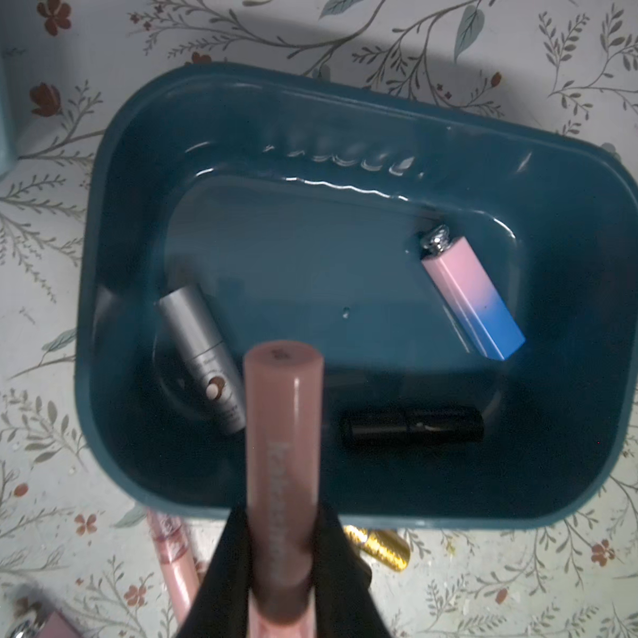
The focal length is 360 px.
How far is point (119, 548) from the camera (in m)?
0.203
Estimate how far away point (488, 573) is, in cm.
23.7
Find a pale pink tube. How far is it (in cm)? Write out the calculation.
Position in the image: (284, 366)
Edges: (247, 483), (318, 483)
Size in pixels = 318 - 247 = 71 px
True size ~ 1.6 cm
Depth = focal length * true size / size in pixels = 360 * 1.6 / 71 = 8.1 cm
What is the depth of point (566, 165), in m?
0.162
